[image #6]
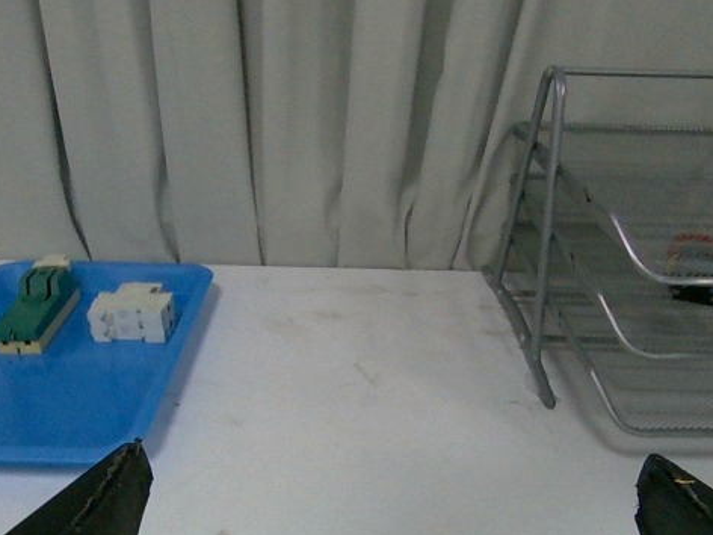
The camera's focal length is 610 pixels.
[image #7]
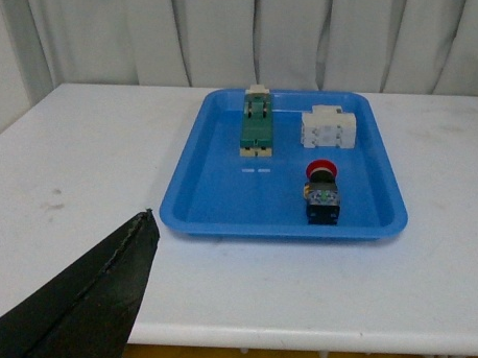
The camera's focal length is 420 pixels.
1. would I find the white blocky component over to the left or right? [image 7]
right
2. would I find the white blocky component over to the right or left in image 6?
left
